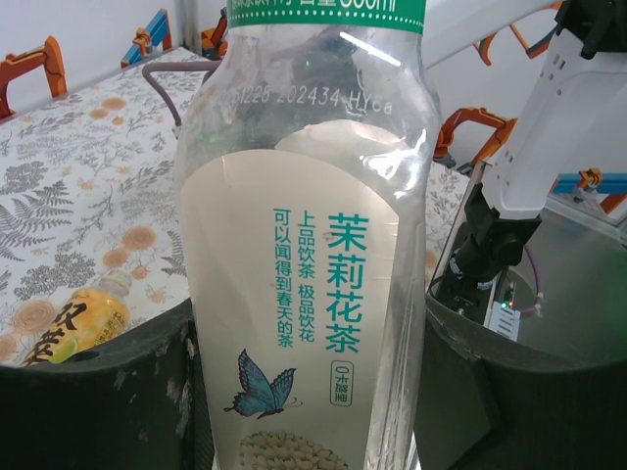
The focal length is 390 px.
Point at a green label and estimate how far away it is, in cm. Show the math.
Location: (404, 15)
Edges: (228, 17), (423, 17)
Size in pixels = 423 - 228 = 195 px
Physical size ≈ 3.8 cm
Distance from the camera = focal length * physical size / size in pixels = 390 * 3.8 / 195 = 7.6 cm
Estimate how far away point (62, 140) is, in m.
0.609
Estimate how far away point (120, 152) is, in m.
0.615
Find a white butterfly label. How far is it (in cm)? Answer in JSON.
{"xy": [290, 240], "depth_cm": 6.8}
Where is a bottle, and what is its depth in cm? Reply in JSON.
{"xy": [308, 137], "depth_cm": 6.4}
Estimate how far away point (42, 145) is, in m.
0.593
